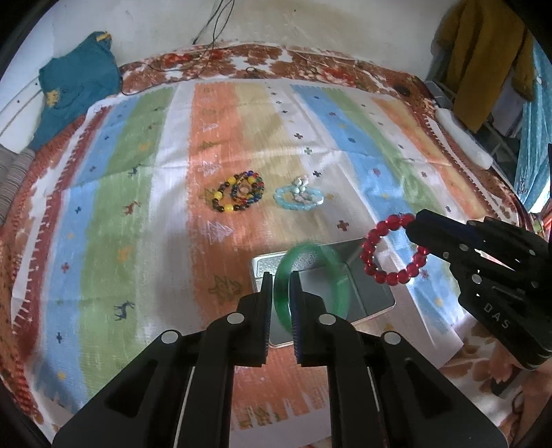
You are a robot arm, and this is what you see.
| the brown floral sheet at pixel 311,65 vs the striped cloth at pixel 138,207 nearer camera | striped cloth |
